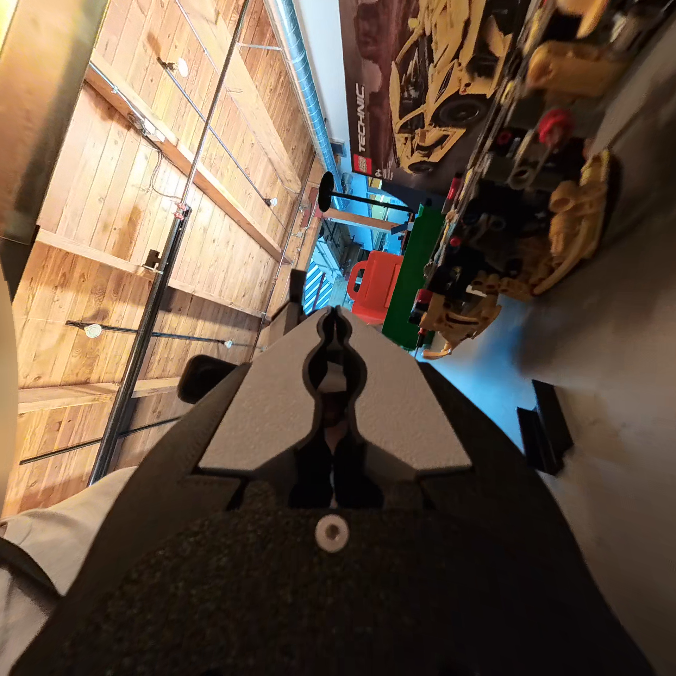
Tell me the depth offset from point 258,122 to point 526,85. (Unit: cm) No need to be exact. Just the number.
-375
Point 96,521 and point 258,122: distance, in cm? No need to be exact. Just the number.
479
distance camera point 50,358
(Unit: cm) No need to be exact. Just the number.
242
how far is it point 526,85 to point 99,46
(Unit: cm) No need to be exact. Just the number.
351
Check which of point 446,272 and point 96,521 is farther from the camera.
point 96,521
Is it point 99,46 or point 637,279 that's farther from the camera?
point 99,46
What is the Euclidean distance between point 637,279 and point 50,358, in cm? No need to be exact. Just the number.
346
